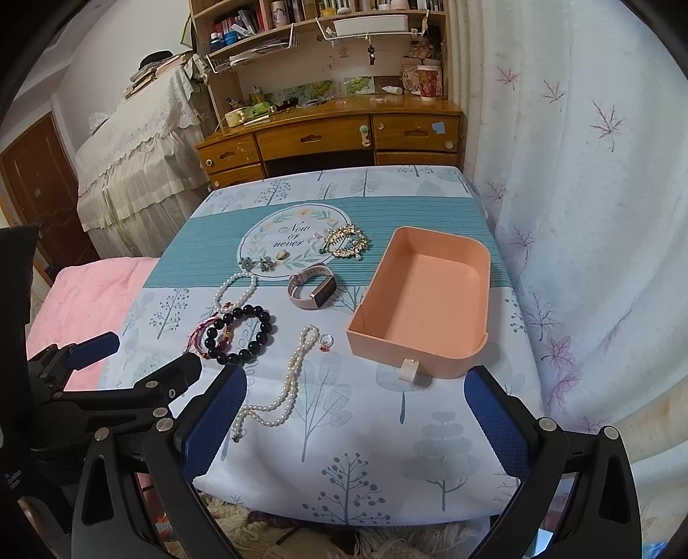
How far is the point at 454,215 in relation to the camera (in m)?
0.426

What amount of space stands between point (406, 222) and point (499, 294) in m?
0.196

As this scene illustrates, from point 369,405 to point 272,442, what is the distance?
0.108 m

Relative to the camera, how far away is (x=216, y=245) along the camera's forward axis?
1.511 feet

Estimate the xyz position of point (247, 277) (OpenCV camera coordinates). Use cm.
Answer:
(-16.7, -2.8, 38.7)

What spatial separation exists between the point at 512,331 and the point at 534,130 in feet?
1.322

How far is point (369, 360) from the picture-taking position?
28.0cm

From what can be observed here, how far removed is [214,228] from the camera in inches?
19.88

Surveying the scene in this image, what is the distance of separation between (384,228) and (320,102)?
105.7 centimetres

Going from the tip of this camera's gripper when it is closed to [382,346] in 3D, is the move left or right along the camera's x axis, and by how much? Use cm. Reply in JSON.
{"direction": "right", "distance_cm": 2.5}

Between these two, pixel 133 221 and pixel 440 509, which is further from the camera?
pixel 133 221

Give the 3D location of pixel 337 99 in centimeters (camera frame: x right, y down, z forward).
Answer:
(-9.1, -98.9, 105.8)

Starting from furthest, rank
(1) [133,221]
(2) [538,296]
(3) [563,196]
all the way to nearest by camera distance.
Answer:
(1) [133,221] → (2) [538,296] → (3) [563,196]

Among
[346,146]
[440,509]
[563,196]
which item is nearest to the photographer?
[440,509]

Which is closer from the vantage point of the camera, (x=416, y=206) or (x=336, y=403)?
(x=336, y=403)

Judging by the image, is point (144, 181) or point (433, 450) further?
point (144, 181)

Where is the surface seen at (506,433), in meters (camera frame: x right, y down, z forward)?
(0.051, 0.046, 0.069)

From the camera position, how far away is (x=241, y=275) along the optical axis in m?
0.388

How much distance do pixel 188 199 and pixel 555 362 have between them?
157.1 cm

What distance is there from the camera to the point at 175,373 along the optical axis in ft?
0.377

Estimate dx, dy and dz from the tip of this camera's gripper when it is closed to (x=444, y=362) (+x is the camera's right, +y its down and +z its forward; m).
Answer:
(0.081, 0.025, 0.099)

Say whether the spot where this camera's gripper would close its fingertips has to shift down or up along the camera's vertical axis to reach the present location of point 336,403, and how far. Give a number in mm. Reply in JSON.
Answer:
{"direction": "down", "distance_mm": 74}

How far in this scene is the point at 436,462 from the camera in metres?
0.202

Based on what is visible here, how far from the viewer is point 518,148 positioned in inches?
16.22

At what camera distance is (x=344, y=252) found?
387 mm

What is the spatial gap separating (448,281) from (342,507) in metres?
0.293

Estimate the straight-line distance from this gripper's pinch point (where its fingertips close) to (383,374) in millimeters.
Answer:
149
